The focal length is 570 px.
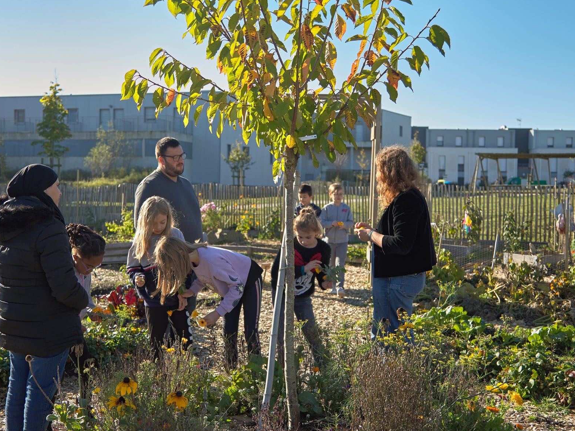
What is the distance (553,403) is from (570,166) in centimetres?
6307

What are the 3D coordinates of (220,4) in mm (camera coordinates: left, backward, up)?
(314, -2638, 990)

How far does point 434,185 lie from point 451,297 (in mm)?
9181

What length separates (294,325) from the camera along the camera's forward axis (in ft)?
11.2

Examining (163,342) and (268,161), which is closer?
(163,342)

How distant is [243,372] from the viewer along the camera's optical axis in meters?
3.32

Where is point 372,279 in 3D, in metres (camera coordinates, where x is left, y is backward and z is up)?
(-0.57, -3.85, -0.42)

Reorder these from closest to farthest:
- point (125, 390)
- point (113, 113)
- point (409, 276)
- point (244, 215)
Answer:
point (125, 390), point (409, 276), point (244, 215), point (113, 113)

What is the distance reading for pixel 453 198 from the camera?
47.3ft

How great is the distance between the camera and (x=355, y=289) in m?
7.85

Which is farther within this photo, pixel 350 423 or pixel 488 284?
pixel 488 284

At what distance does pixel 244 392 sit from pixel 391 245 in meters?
1.24

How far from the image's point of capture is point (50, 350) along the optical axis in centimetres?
264

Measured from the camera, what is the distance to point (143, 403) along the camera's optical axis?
8.03 ft

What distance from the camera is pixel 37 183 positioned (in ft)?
8.67

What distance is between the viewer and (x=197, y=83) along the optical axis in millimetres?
2684

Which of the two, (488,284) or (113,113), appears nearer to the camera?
(488,284)

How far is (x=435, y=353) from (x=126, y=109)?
41875mm

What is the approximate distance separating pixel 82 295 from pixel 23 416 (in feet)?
2.38

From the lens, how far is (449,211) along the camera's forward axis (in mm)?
14751

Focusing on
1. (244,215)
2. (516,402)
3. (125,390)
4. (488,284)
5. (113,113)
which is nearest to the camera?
(125,390)

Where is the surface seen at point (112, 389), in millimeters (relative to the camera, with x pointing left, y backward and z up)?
(799, -2592, -795)

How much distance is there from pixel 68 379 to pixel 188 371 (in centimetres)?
183
